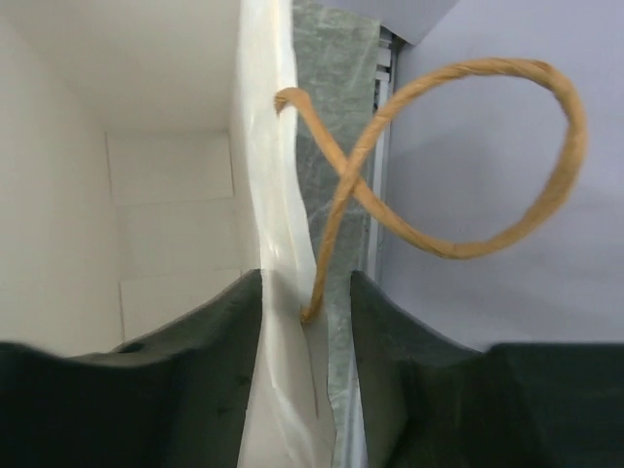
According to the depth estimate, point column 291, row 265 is 0.132 metres from the camera.
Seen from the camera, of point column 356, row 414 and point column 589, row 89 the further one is point column 356, row 414.
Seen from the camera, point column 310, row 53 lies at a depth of 0.407 metres.
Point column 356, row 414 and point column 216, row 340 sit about 0.370 metres from each other.
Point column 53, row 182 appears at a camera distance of 0.242 metres.
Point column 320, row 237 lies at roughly 0.401 metres from the camera.
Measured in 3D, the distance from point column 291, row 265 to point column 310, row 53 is 0.342 metres.
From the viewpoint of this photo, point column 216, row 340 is 0.083 metres away.
